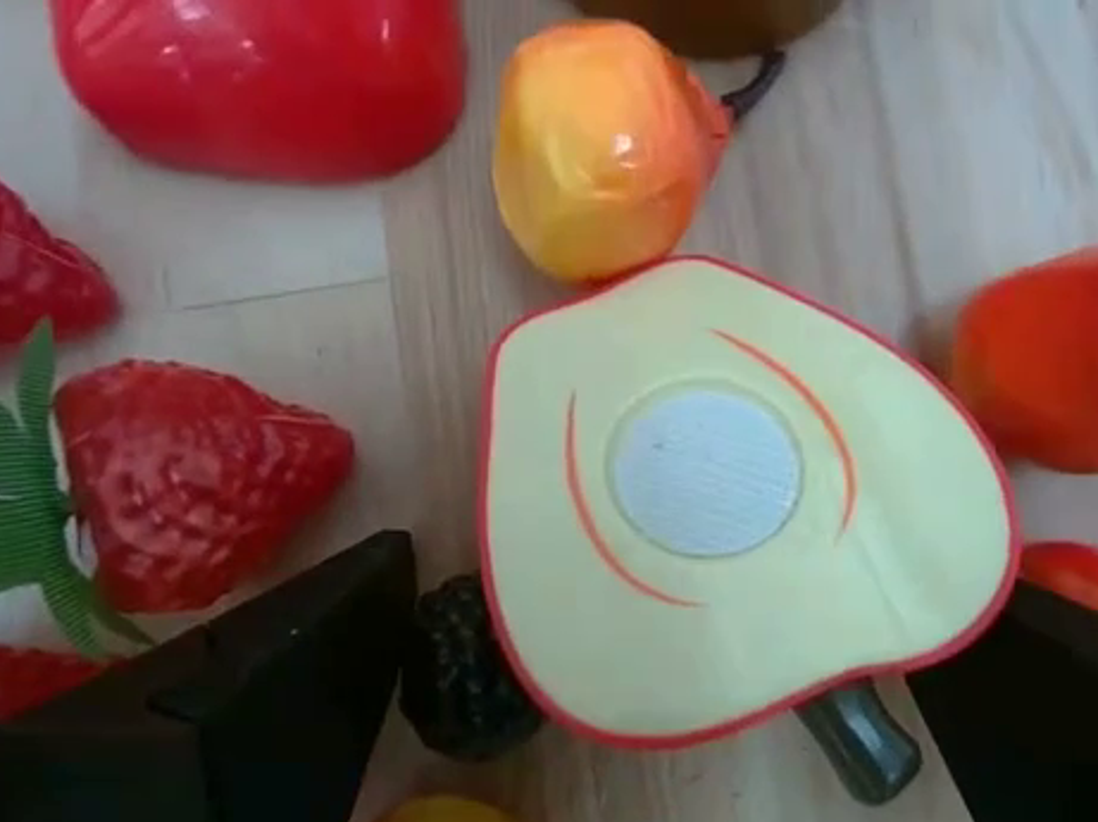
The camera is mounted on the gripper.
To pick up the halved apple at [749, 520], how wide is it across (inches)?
around 2.0 inches
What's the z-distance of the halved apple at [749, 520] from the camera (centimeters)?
around 7.5 centimeters
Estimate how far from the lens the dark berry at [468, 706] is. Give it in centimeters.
around 9.3 centimeters
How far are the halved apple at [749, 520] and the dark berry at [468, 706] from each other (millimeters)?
around 43 millimeters
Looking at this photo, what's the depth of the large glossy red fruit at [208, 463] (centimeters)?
around 8.7 centimeters
